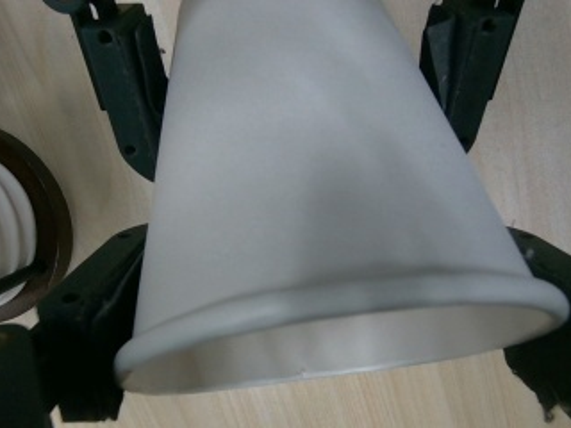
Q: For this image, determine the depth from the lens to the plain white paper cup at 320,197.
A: The plain white paper cup at 320,197 sits about 0.052 m away.
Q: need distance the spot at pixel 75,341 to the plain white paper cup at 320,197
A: 0.045 m or so.
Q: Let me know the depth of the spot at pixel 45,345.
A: Close to 0.062 m.
